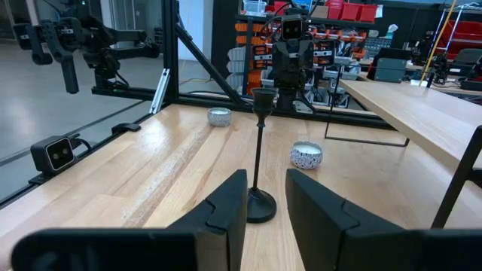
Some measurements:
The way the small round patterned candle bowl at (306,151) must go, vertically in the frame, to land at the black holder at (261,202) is down.
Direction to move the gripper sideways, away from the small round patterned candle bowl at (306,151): left.
